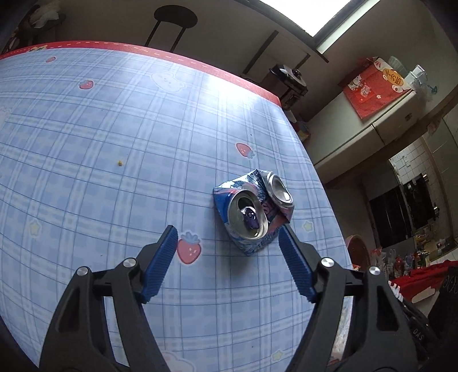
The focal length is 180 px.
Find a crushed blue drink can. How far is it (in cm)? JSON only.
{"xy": [253, 204], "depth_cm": 18.2}
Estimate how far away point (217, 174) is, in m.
0.214
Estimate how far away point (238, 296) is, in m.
0.156
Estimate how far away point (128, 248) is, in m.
0.130
